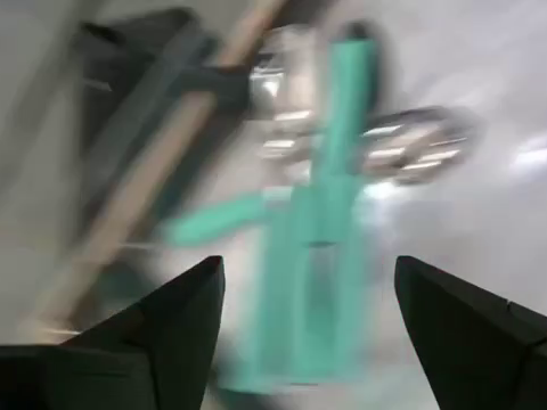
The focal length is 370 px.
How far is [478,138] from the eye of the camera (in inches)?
8.39

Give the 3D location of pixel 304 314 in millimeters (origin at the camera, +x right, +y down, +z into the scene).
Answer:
(18, 64, 213)

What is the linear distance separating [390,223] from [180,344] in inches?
7.17

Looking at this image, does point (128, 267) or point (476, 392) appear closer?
point (476, 392)

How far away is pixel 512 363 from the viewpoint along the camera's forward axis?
0.060 m

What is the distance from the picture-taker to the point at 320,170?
0.217m

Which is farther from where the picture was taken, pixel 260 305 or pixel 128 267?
pixel 128 267

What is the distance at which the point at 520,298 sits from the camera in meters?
0.201

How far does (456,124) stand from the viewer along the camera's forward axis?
217 mm

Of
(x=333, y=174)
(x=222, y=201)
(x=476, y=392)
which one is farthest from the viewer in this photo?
(x=222, y=201)

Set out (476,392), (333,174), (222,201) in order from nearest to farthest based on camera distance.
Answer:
(476,392)
(333,174)
(222,201)

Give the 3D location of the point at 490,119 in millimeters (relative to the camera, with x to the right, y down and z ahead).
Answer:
(126, -50, 211)

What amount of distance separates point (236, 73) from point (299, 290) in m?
0.158

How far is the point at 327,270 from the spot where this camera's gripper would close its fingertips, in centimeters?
10.9

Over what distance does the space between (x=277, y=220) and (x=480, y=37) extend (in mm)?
162

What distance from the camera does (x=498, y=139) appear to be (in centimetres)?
20.9

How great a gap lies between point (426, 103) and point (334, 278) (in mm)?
121

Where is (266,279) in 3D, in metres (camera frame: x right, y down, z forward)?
(-0.005, 0.046, 0.228)

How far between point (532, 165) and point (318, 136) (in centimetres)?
12.0

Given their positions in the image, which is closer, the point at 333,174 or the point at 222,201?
the point at 333,174

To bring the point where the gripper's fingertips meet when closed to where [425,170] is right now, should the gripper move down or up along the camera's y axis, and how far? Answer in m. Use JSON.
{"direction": "up", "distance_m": 0.041}

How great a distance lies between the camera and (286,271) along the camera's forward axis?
0.221 meters

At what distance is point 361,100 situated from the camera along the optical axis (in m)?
0.217

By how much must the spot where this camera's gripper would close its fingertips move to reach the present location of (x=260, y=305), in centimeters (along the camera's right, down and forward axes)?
(-1.9, 4.2, 11.7)

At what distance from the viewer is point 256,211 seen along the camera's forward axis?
24.1cm

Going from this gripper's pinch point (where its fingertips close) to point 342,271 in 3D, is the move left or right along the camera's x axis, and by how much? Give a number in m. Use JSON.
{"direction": "right", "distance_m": 0.029}

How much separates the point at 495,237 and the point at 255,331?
0.493 feet
